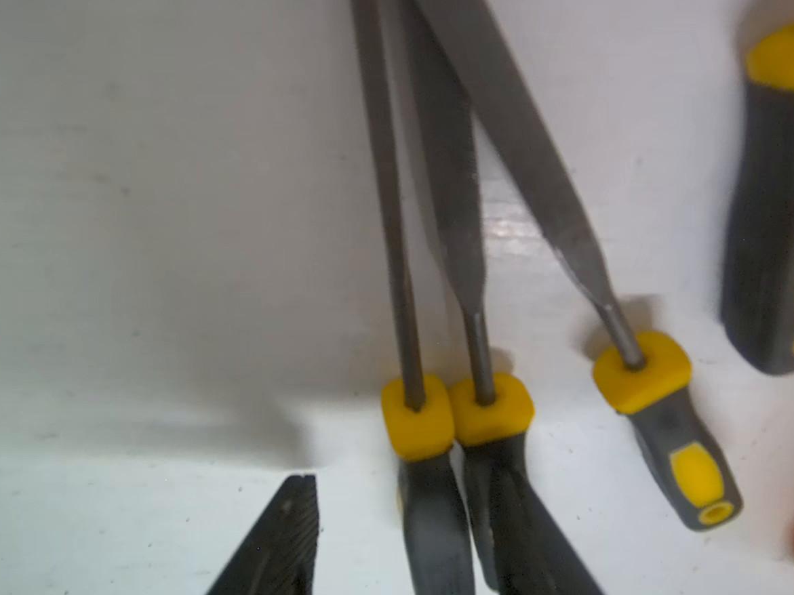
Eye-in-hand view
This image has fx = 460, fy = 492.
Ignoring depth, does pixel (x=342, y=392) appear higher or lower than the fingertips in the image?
Higher

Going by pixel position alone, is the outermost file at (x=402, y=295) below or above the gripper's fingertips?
Above

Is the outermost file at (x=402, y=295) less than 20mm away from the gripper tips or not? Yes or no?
No

